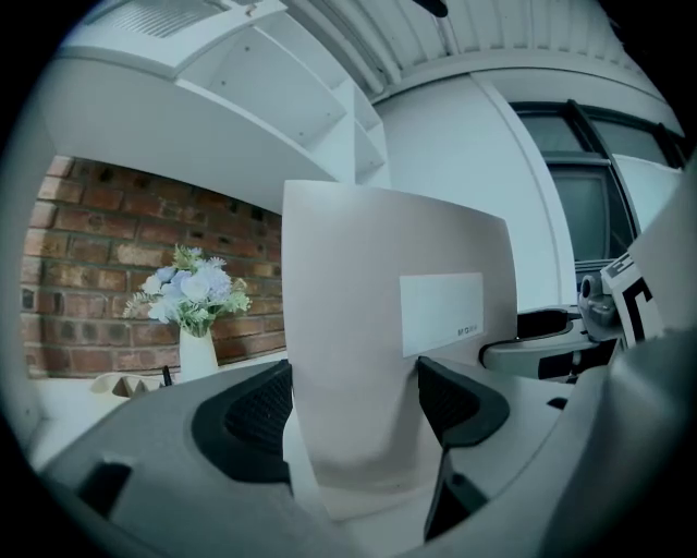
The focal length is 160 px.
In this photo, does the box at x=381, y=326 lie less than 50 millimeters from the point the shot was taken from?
no

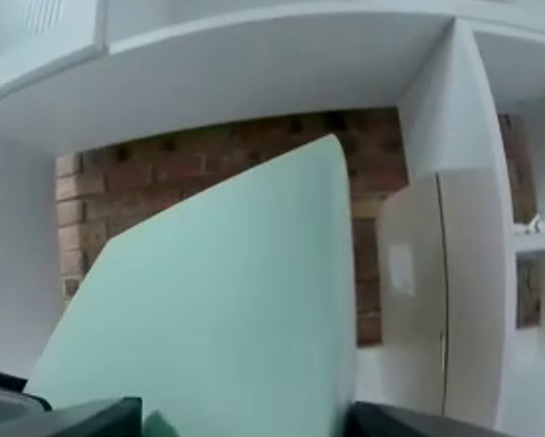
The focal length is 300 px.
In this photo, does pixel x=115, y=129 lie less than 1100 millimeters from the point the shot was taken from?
yes

